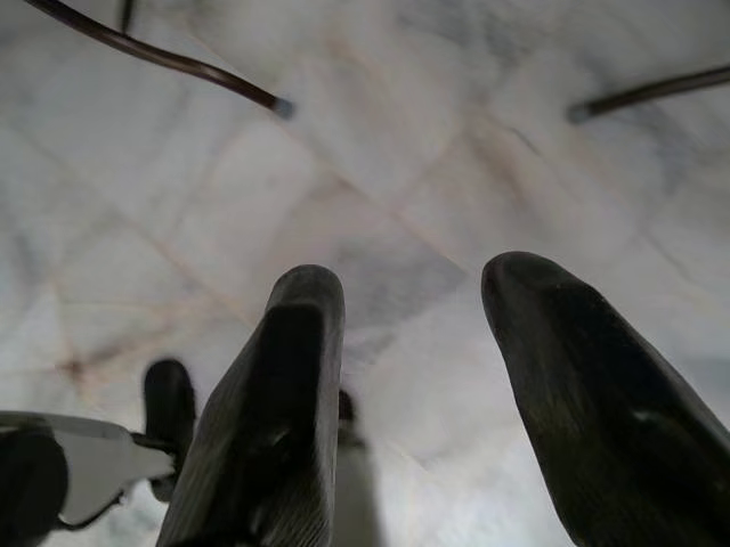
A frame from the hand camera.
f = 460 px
i need the depth for the tiled floor located at (x=376, y=147)
Give it in cm. No need to be exact. Tell me briefly. It's roughly 69cm from the lens.
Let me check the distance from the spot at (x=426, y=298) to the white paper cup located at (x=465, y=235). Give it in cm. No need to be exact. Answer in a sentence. The camera can't see the white paper cup from here.
